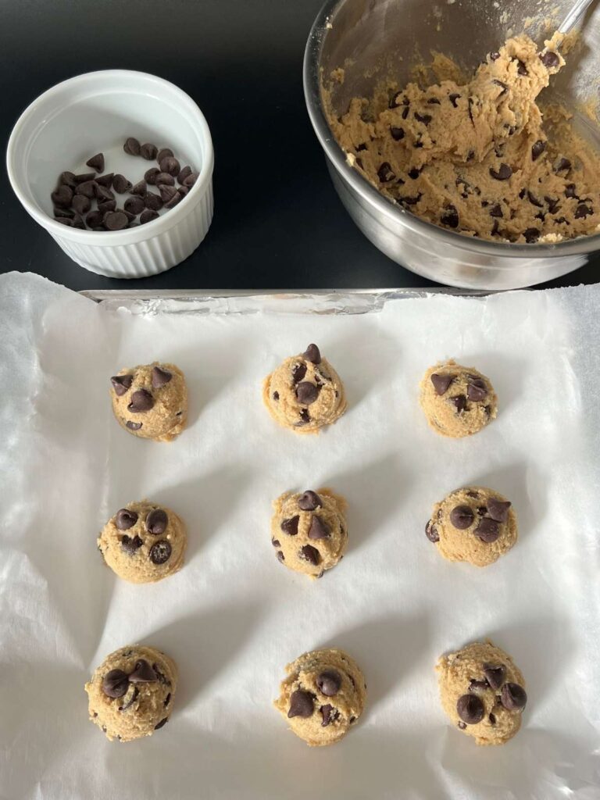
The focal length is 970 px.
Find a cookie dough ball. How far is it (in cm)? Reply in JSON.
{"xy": [482, 692], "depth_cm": 39.1}
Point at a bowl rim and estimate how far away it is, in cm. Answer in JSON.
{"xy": [125, 233], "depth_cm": 40.5}
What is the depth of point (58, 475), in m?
0.413
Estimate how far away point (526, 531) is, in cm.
42.2
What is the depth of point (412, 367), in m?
0.441
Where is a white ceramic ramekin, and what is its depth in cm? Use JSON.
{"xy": [105, 129], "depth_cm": 45.2}
